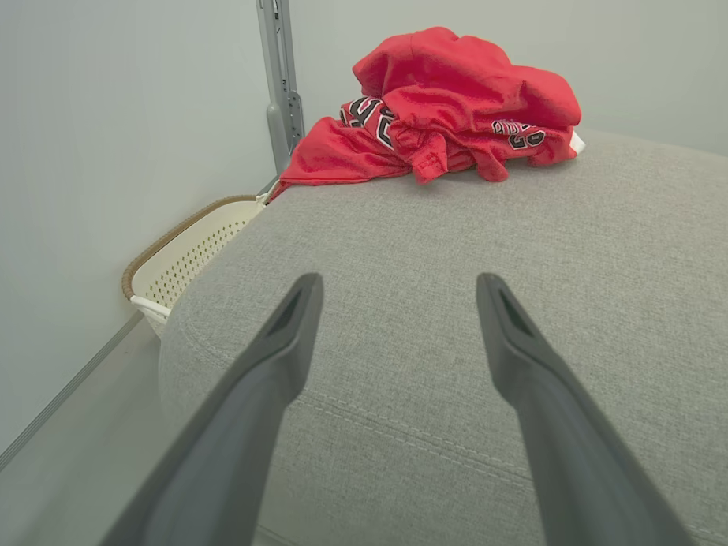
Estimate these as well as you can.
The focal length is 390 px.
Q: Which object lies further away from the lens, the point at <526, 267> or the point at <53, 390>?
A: The point at <53, 390>
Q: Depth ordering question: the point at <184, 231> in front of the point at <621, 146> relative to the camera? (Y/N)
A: N
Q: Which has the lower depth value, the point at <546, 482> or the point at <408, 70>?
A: The point at <546, 482>
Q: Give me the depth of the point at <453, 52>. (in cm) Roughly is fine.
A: 32cm
